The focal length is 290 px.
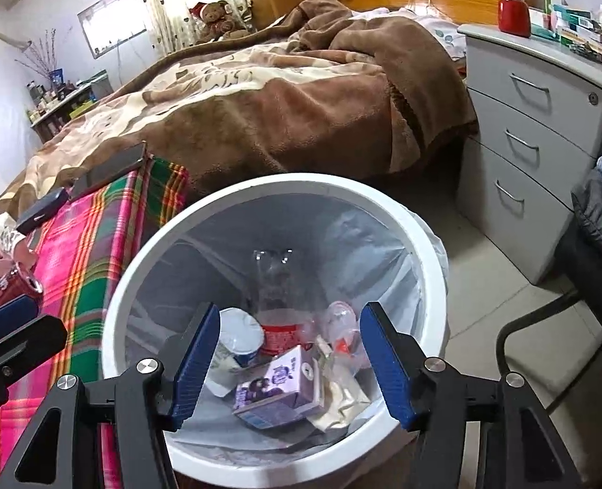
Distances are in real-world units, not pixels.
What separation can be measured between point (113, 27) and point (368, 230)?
289.3 cm

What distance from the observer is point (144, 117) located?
757mm

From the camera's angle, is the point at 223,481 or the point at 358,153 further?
the point at 358,153

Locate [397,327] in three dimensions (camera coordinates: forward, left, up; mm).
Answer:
(193, -69, -59)

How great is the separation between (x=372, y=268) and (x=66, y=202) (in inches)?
19.01

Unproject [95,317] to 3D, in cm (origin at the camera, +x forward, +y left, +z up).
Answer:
(19.8, 17.4, -6.4)

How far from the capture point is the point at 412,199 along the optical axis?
91.5 centimetres

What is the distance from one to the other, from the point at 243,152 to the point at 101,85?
7.585ft

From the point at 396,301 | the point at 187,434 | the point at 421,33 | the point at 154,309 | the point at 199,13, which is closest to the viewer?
the point at 187,434

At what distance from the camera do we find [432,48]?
519mm

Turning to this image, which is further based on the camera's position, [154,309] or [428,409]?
[154,309]

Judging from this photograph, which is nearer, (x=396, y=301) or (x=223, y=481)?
(x=223, y=481)

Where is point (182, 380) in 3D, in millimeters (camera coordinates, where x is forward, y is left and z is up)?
(72, 33, -39)

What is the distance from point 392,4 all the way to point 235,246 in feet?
4.799

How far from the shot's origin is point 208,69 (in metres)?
0.982

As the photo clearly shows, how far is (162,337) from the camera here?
0.228m

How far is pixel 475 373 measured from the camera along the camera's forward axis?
0.521m

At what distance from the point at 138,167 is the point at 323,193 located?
30.8cm

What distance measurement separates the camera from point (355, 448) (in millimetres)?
105

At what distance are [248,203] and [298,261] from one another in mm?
70

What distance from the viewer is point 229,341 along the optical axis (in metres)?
0.225

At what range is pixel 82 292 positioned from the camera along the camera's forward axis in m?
0.221

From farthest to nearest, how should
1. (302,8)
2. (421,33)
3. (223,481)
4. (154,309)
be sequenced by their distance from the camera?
(302,8), (421,33), (154,309), (223,481)
